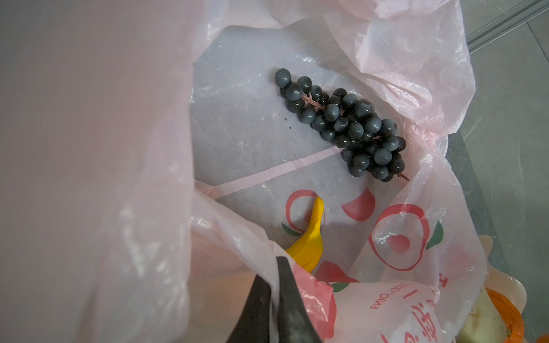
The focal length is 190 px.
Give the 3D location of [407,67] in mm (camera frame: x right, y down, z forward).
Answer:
(130, -89, 184)

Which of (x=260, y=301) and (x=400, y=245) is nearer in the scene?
(x=260, y=301)

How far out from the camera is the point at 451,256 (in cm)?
17.1

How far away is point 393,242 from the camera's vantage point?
0.196 m

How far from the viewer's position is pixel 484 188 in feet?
1.700

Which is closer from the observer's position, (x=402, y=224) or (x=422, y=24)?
(x=422, y=24)

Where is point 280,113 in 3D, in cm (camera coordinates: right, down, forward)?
(0.9, -5.6, 21.8)

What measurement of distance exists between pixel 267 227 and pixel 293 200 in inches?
1.52

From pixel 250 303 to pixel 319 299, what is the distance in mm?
50

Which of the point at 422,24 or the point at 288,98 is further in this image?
the point at 288,98

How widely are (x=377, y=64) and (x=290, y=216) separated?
0.535 feet

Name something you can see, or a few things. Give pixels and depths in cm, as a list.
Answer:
- yellow banana (310, 240): 17.5 cm

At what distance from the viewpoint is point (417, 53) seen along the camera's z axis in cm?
17.2

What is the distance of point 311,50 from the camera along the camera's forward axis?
0.768ft

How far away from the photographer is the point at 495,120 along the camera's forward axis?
53.2 centimetres

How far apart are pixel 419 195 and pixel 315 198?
108 mm

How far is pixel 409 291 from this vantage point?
13.7 centimetres

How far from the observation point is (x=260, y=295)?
0.071m
